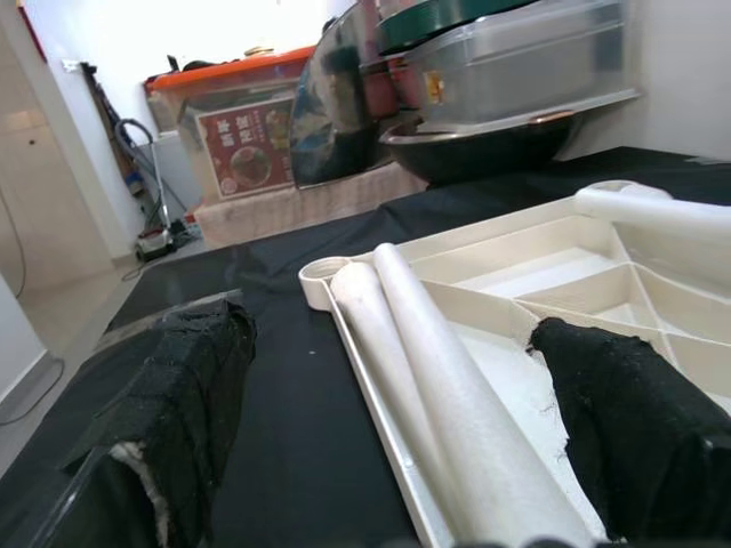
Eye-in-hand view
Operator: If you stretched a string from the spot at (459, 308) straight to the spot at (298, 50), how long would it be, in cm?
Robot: 78.9 centimeters
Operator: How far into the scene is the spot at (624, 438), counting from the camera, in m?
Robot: 0.074 meters
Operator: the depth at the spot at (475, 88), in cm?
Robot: 70.2 centimeters
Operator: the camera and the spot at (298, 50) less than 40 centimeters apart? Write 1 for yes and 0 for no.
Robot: 0
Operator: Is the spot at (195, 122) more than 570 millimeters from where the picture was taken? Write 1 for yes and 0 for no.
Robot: 1
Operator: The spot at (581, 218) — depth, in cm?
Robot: 45.9 centimeters
